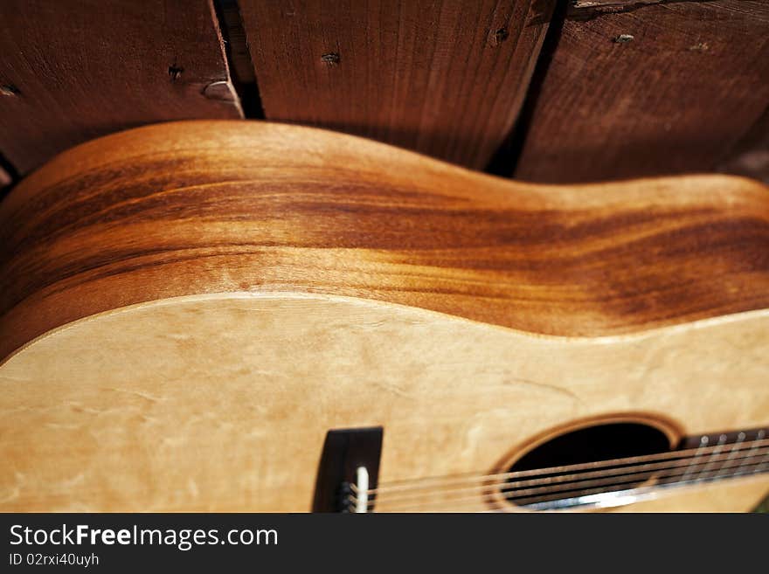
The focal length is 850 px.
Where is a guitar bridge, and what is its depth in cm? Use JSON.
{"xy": [349, 470], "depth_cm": 45.1}
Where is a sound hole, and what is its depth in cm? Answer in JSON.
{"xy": [580, 454], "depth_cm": 52.2}
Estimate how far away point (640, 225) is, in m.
0.439
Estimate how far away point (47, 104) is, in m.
0.382
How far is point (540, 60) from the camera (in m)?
0.397
